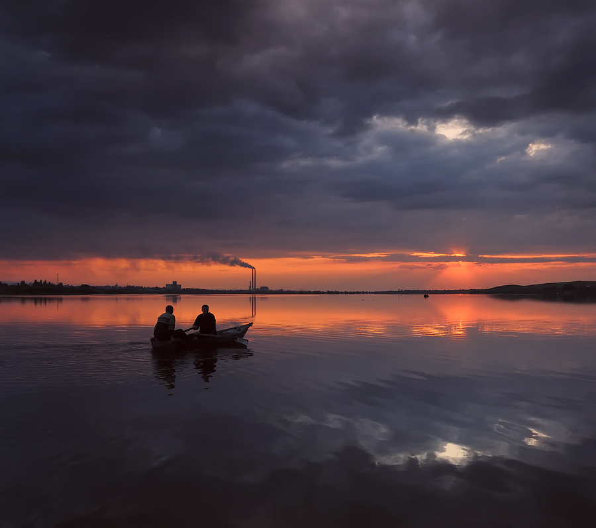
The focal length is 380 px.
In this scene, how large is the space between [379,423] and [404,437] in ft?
4.07

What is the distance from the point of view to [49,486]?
290 inches

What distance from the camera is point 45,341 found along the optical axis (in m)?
26.4

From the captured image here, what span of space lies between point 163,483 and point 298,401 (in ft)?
21.1

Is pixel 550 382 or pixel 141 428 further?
pixel 550 382

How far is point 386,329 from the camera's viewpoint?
3653 cm

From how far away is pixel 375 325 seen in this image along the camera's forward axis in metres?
40.8

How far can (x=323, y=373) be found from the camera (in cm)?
1786

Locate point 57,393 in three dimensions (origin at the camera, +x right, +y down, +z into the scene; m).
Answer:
(-8.81, 4.74, 13.91)

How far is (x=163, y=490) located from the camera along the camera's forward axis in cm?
727

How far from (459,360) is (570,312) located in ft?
169

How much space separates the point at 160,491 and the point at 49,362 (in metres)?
15.9

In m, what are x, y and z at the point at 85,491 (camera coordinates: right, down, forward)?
(-4.03, 4.32, 7.20)

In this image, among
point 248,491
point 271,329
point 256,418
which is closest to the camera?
point 248,491

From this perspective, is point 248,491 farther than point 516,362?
No

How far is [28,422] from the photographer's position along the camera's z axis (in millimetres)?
10812

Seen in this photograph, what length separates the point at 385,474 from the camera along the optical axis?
803 cm

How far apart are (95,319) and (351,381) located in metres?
37.5

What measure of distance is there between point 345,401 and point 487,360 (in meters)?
11.7

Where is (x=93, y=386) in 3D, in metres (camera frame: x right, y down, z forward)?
(-8.03, 4.81, 14.90)

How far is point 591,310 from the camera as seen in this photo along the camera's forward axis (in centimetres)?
6581

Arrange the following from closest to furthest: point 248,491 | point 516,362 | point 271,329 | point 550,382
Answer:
point 248,491, point 550,382, point 516,362, point 271,329

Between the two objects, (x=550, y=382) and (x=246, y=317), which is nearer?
(x=550, y=382)
